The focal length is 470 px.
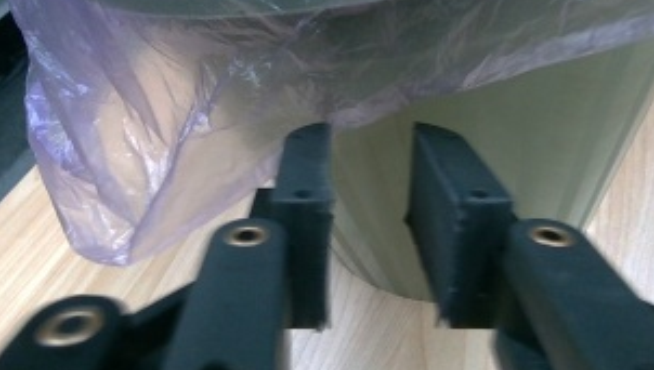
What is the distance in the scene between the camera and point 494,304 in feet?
0.273

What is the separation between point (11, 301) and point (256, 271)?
1.054 ft

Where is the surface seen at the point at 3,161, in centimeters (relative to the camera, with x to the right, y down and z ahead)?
(-106.9, -8.0, 155.3)

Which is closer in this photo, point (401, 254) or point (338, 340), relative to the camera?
point (401, 254)

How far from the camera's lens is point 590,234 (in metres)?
0.233

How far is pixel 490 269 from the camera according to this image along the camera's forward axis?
83mm

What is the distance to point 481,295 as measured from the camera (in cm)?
8.5

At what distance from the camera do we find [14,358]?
56 mm

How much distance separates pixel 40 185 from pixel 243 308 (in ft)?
1.261

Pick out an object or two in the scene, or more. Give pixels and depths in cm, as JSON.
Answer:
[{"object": "bin wall", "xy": [527, 126], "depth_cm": 11.2}]

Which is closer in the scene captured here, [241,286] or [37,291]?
[241,286]

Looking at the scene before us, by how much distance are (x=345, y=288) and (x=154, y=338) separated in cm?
18.8

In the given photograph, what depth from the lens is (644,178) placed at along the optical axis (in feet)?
0.793

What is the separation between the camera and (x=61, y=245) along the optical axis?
1.087ft

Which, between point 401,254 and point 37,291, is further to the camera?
point 37,291

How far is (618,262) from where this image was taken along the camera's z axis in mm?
221

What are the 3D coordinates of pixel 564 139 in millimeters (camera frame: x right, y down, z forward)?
(62, -12, 121)

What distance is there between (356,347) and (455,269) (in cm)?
16.2
